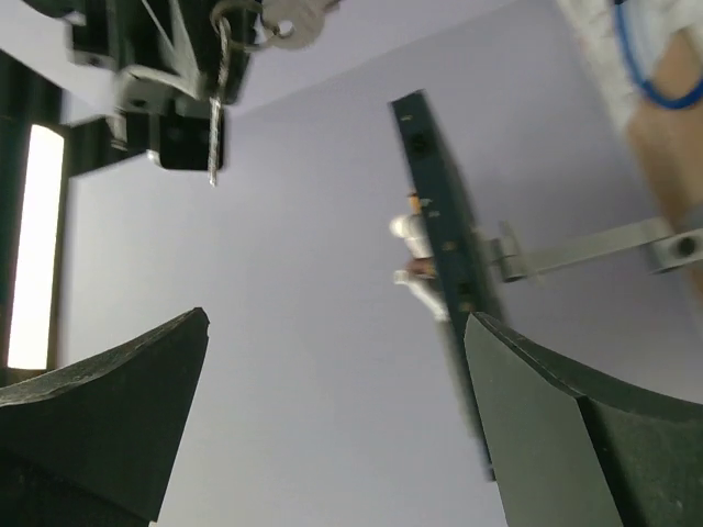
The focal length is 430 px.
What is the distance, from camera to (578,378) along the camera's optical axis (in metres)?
0.088

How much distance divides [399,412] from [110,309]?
0.707 metres

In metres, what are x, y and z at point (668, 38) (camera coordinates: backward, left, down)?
(-0.503, -0.371, -0.271)

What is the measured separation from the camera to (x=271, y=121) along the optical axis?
97.6 cm

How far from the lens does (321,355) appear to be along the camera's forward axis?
2.632ft

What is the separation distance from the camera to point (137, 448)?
0.102 m

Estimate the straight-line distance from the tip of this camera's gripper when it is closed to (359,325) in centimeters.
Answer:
64.9

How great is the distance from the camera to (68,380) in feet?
0.282

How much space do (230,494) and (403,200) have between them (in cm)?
64.2

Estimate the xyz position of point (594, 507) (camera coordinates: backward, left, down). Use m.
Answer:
(-0.072, -0.041, 0.041)

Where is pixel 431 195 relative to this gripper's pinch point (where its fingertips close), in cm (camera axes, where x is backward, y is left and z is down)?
(-34.0, -9.3, -10.1)

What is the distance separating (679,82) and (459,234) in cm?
31.2

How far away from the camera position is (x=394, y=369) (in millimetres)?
753

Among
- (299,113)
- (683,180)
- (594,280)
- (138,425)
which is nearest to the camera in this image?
(138,425)

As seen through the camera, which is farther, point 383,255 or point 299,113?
point 299,113

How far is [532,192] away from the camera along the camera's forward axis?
2.481ft

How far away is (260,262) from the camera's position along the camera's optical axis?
2.929 ft

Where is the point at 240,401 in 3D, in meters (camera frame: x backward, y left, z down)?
(-0.832, 0.222, 0.257)

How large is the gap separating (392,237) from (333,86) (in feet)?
1.273

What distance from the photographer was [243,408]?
0.826 meters

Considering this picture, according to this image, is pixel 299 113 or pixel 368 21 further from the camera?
pixel 299 113

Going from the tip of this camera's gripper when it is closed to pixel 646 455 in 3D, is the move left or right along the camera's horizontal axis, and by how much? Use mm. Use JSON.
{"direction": "right", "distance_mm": 46}

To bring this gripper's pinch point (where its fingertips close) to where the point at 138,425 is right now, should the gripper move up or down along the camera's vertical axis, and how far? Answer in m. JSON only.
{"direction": "down", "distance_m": 0.019}

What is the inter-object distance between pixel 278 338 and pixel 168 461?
2.392ft

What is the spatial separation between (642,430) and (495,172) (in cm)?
78.4

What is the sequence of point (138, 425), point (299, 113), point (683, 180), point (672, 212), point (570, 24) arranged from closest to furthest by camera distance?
1. point (138, 425)
2. point (683, 180)
3. point (672, 212)
4. point (570, 24)
5. point (299, 113)

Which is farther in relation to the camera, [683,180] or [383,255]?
[383,255]
